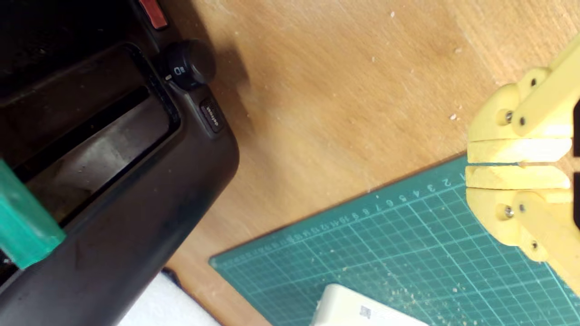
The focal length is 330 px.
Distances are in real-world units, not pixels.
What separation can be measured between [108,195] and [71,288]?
55mm

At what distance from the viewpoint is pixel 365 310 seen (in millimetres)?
412

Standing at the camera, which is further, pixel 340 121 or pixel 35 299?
pixel 340 121

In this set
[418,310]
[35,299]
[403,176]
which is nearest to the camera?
[35,299]

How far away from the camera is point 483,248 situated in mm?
313

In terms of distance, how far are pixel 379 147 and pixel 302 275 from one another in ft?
0.748

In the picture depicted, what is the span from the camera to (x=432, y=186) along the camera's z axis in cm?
29.8

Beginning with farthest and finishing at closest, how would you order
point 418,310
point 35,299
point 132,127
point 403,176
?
point 418,310
point 403,176
point 132,127
point 35,299

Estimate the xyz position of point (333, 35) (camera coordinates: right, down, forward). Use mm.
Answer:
(41, -104, 261)

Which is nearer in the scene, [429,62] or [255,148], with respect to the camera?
[429,62]

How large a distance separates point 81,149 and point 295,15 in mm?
179

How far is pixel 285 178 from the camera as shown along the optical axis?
0.367 meters

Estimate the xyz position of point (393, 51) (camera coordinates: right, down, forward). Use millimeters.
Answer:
(83, -88, 250)

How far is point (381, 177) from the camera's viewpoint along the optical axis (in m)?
0.317

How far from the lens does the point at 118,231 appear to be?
21.5 centimetres

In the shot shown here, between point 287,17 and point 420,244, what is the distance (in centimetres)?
24.7

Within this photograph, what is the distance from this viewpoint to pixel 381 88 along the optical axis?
270 mm

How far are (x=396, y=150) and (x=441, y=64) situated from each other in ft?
0.260

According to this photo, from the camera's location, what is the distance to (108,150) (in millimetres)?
216

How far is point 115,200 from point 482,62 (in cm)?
25.9

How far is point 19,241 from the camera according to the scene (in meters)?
0.154

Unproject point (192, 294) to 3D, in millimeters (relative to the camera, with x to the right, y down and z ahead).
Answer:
(-161, 225, 626)

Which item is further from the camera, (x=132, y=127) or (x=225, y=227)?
(x=225, y=227)
